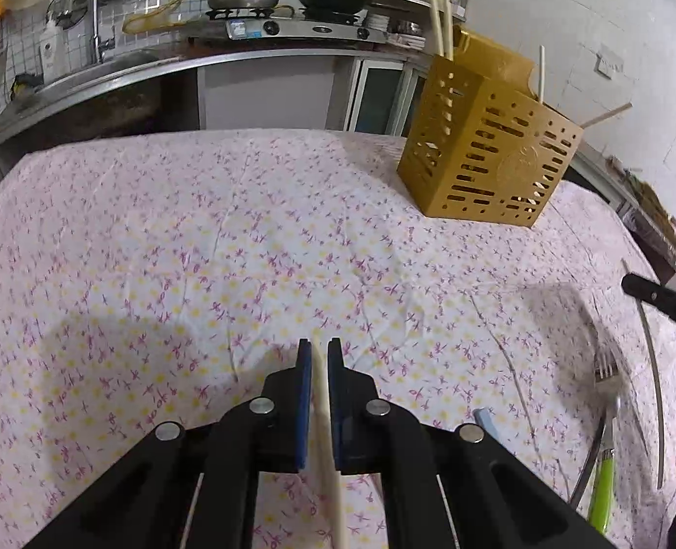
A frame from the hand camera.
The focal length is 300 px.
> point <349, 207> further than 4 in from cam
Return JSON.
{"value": true}
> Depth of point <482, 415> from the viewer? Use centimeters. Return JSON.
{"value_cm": 14.2}
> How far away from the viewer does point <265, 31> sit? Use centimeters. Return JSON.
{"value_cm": 65.4}
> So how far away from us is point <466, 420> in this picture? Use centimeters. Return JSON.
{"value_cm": 14.0}
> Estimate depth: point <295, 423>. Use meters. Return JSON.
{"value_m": 0.069}
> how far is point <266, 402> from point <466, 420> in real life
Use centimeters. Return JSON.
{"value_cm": 12.0}
